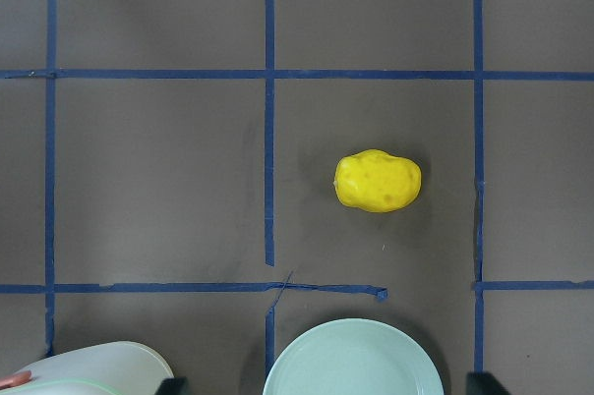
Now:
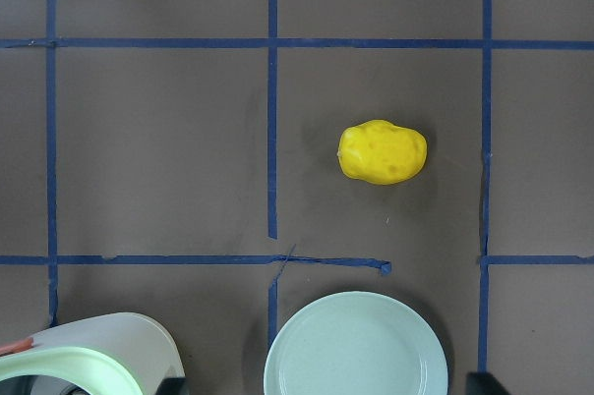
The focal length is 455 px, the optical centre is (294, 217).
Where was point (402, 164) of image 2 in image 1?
[397, 193]
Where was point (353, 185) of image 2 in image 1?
[349, 213]
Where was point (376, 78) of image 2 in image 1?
[370, 108]
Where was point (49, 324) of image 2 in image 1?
[45, 354]
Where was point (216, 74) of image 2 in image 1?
[214, 104]
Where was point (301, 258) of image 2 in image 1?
[298, 286]
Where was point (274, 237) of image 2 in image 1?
[272, 264]
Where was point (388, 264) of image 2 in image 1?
[385, 291]
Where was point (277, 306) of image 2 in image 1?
[275, 333]
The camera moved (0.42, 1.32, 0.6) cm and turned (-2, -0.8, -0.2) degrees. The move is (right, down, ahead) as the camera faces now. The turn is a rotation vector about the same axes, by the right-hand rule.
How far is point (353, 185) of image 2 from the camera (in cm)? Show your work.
Match in image 1: (349, 213)
Lens distortion: small
Corrected for the turn = (349, 213) rotated by (2, 0.8, 0.2) degrees = (356, 197)
Parallax in y = 197 - 185 = 12 px
Pixels from centre = 197 - 217 = -20 px
Depth = (focal length * move down - pixels from centre * move ahead) / parallax = (455 * 1.32 - (-20) * 0.6) / 12 = (600.6 - (-12)) / 12 = 612.6 / 12 = 51.1 cm
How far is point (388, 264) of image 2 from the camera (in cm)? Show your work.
Match in image 1: (385, 291)
Lens distortion: small
Corrected for the turn = (385, 291) rotated by (2, 0.8, 0.2) degrees = (391, 275)
Parallax in y = 275 - 264 = 11 px
Pixels from centre = 275 - 217 = 58 px
Depth = (focal length * move down - pixels from centre * move ahead) / parallax = (455 * 1.32 - 58 * 0.6) / 11 = (600.6 - 34.8) / 11 = 565.8 / 11 = 51.4 cm
